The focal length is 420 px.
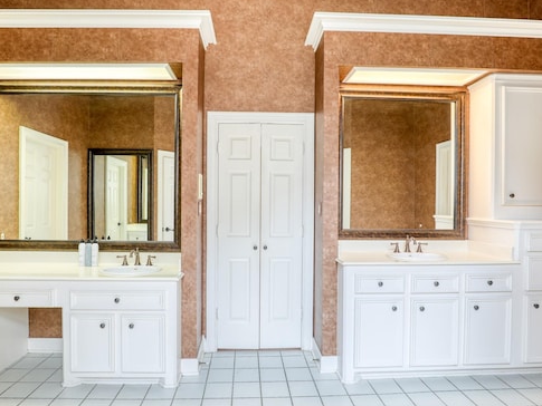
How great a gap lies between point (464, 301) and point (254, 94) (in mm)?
2428

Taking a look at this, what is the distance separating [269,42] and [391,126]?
132 centimetres

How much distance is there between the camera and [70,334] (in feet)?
9.47

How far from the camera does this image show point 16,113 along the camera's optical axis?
3.51 m

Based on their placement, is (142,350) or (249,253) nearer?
(142,350)

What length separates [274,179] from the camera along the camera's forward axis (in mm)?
3792

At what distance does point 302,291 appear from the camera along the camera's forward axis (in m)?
3.82

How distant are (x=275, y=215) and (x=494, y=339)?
6.49ft

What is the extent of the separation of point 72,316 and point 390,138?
293 centimetres

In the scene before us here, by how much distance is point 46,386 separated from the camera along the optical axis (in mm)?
2951

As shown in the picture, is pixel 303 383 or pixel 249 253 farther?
pixel 249 253

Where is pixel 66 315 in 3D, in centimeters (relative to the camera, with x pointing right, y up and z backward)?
(-144, -79, -289)

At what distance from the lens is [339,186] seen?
339 centimetres

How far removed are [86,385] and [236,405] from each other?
3.71 feet

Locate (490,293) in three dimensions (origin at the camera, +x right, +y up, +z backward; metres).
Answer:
(1.65, -0.69, -3.18)

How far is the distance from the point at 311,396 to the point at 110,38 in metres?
3.00

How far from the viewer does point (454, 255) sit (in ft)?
11.7

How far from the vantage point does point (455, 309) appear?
314 cm

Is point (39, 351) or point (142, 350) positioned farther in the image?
point (39, 351)

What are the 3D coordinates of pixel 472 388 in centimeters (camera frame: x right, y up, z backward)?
(145, -134, -303)

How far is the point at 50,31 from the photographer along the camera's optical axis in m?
3.12
